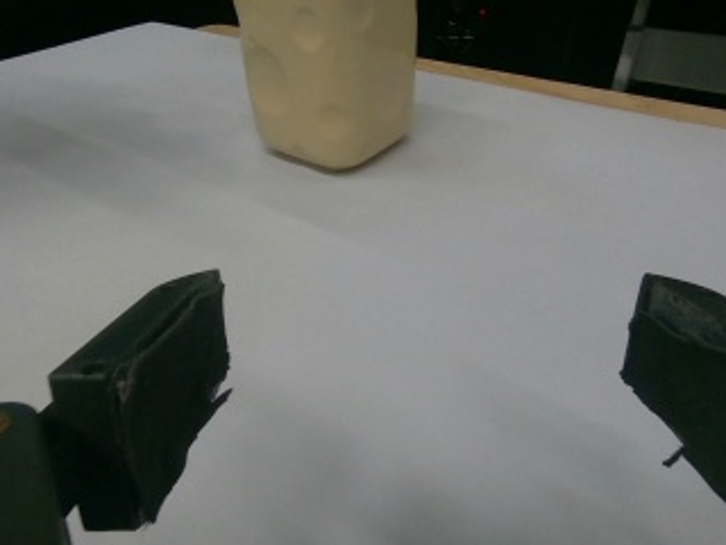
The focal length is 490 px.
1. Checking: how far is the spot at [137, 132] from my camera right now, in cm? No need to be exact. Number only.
36
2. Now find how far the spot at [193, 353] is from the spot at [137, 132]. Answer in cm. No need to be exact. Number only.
33
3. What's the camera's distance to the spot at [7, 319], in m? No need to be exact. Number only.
0.21
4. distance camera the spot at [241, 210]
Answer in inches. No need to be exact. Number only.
11
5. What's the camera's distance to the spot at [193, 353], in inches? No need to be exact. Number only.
3
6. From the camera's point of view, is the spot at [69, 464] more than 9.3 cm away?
no
